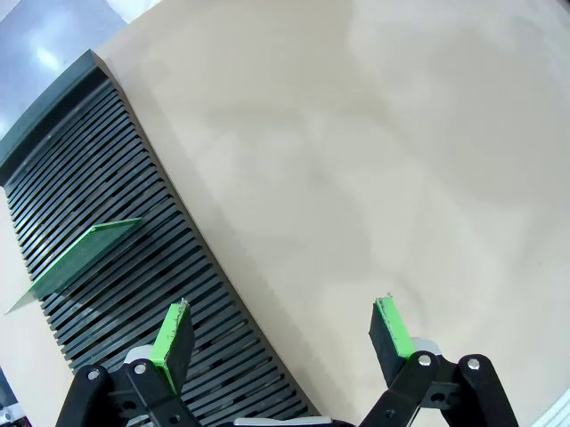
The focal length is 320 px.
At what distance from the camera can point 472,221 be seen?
236 mm

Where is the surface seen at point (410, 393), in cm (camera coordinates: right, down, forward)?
(3.7, 5.1, 8.0)

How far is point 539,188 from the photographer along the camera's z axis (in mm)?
232

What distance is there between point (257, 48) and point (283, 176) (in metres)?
0.130

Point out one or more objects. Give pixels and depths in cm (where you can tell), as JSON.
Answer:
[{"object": "black slotted rack", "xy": [115, 160], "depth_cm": 24.9}, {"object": "PCB", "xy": [78, 253]}]

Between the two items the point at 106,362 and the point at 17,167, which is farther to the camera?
the point at 17,167

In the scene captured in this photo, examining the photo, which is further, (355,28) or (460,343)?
(355,28)

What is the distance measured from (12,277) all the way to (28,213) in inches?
3.27

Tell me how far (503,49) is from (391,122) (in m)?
0.174

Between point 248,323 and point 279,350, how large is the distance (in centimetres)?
3.5

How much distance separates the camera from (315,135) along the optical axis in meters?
0.258

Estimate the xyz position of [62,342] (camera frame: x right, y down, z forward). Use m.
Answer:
(-0.209, 0.116, 0.237)

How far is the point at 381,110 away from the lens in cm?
25.6

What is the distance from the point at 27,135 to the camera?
0.806 feet

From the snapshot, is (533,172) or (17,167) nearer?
(533,172)

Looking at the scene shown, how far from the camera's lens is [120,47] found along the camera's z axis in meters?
0.294

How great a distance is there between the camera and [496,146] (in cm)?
24.2

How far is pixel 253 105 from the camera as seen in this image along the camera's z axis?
267 millimetres
